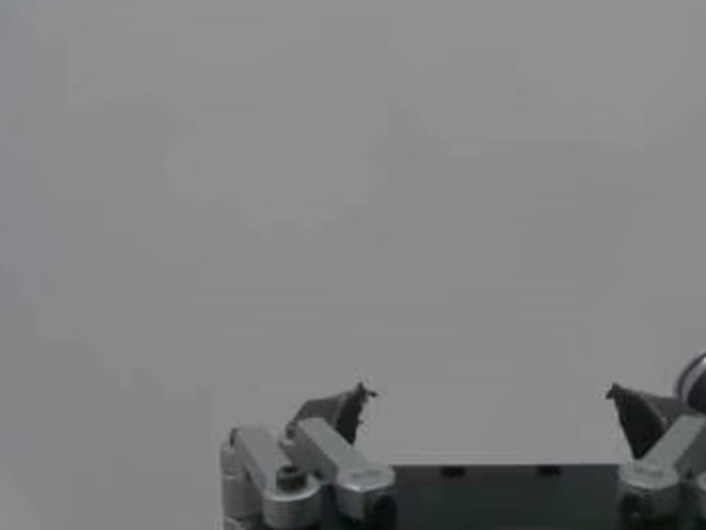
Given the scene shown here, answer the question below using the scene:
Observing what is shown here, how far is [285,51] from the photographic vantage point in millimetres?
704

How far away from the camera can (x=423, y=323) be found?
700 millimetres

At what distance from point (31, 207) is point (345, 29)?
1.211ft

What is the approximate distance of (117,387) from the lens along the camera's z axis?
720 millimetres

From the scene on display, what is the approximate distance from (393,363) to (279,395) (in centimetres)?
12.3

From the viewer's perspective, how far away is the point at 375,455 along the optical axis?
70.5 cm

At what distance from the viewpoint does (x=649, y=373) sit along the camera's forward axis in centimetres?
68.6

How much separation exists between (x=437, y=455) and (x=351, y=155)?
33.1 centimetres

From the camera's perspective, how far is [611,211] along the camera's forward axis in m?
0.69

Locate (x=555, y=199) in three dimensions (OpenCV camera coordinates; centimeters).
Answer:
(22.0, -7.2, 69.1)

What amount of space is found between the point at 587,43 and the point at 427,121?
19.9 centimetres

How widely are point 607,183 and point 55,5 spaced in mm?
605

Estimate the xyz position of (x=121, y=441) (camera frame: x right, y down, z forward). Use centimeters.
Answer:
(-23.3, 18.0, 72.1)

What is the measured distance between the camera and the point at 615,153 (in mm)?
687

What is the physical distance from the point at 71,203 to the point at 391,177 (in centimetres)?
32.7

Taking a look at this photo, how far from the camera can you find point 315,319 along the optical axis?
70.7 cm

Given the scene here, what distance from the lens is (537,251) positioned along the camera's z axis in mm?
692

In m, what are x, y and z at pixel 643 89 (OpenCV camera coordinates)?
(0.321, -0.195, 0.686)
